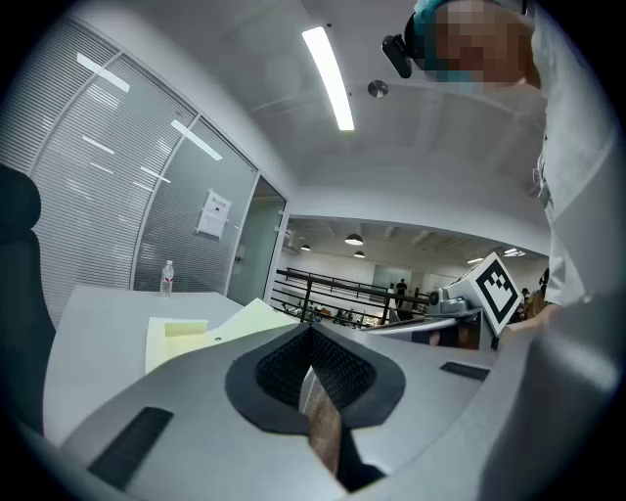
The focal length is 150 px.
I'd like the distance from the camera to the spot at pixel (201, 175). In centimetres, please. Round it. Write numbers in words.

one hundred twenty centimetres

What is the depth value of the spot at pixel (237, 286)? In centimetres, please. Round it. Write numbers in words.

two hundred sixty-four centimetres

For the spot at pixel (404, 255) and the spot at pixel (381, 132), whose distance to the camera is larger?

the spot at pixel (404, 255)

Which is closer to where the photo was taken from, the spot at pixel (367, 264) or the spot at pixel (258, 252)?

the spot at pixel (258, 252)

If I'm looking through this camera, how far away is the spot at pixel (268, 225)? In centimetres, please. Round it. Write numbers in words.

two hundred sixty-seven centimetres

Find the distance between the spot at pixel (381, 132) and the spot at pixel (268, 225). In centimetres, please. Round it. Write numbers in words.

two hundred sixty-one centimetres

